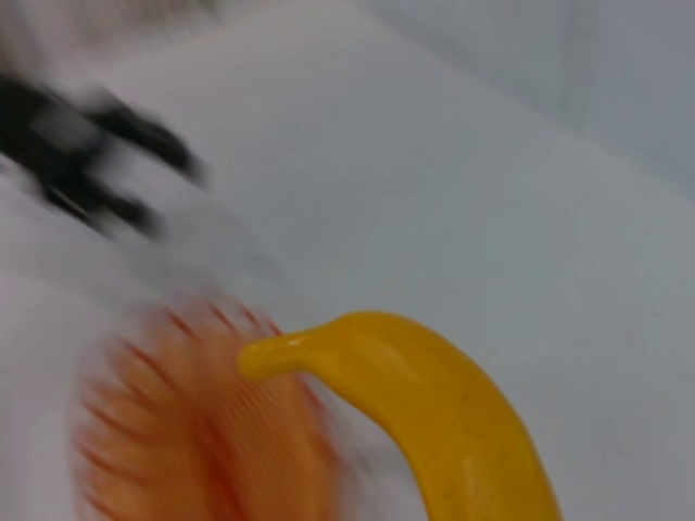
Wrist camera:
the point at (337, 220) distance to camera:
0.538 metres
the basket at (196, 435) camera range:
0.397 metres
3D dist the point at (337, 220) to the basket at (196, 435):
0.214 metres
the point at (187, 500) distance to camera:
0.367 metres
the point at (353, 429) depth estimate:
0.395 metres
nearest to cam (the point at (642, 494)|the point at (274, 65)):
the point at (642, 494)
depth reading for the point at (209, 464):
0.384 metres
